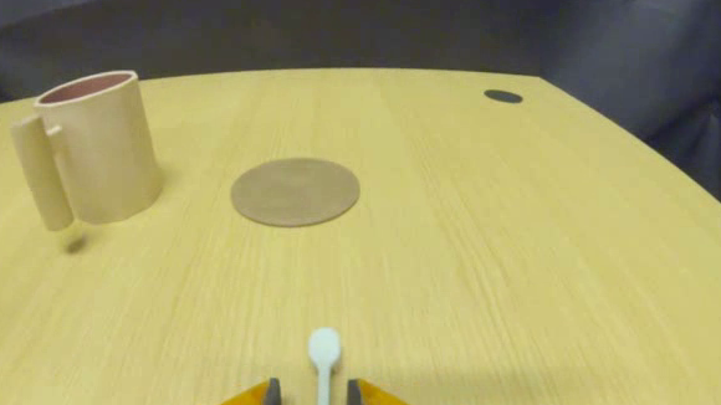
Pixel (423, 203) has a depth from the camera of 26.3cm.
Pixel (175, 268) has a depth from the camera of 19.7cm.
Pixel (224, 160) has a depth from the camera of 30.9cm.
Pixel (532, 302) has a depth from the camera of 18.5cm.
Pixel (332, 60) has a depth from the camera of 57.3cm.
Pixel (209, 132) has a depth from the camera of 36.2cm.
